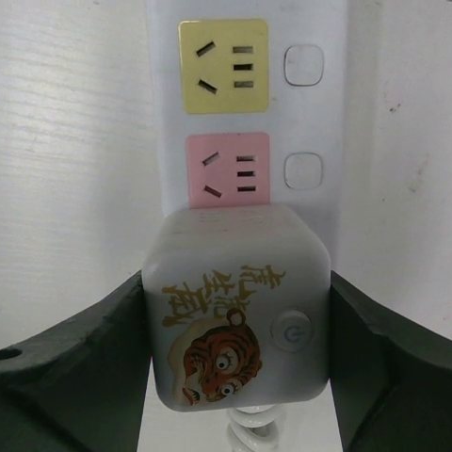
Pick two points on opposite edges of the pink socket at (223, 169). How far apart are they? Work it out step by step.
Real span ≈ 3.3 cm
Endpoints: (188, 172), (269, 167)
Span in the image = √((269 - 188)² + (172 - 167)²) = 81 px
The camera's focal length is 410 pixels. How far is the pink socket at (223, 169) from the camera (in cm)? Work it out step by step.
Depth = focal length · real span / span in the image = 410 · 3.3 / 81 = 16.7 cm
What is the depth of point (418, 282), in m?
0.222
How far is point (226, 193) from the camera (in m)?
0.165
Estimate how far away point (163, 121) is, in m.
0.158
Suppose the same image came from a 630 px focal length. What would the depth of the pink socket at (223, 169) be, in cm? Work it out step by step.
Depth = focal length · real span / span in the image = 630 · 3.3 / 81 = 25.7 cm
